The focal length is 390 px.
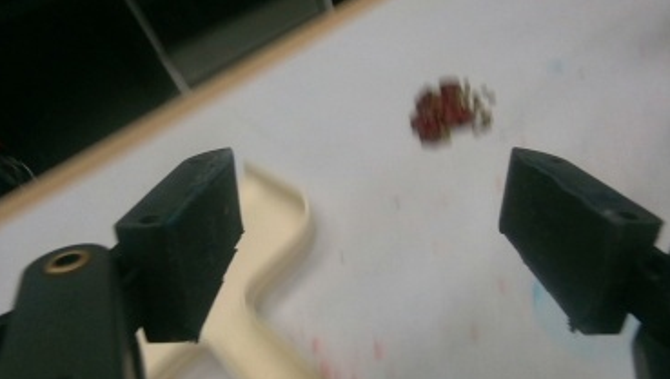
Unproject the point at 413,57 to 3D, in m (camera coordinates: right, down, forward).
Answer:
(0.076, -0.128, 0.381)

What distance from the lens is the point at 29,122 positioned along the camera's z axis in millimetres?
1549

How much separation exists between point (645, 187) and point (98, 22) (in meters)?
1.664

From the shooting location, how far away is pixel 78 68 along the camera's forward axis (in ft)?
4.848

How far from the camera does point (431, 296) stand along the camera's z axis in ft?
0.646

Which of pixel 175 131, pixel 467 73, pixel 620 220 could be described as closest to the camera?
pixel 620 220

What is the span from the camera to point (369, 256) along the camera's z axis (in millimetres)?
225

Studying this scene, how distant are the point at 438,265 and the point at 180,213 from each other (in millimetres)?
162

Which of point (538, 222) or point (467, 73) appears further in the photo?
point (467, 73)

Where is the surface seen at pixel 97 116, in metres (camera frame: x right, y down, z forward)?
(-0.951, -0.290, 1.606)

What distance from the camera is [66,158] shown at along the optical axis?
65.87 inches

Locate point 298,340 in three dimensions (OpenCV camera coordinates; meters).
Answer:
(-0.018, 0.077, 0.200)

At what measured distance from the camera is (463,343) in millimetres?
175

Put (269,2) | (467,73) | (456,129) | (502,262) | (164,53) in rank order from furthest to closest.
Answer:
1. (269,2)
2. (164,53)
3. (467,73)
4. (456,129)
5. (502,262)

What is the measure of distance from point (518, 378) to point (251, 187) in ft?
0.710

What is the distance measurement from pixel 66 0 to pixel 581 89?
3.646 ft

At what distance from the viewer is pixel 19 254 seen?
0.326 meters

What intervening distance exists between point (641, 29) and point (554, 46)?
65 mm

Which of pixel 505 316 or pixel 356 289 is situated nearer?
pixel 505 316

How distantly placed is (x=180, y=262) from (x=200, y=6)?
5.638 feet

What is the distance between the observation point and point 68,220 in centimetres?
34.3

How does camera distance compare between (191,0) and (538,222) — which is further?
(191,0)

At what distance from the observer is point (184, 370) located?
0.206 metres
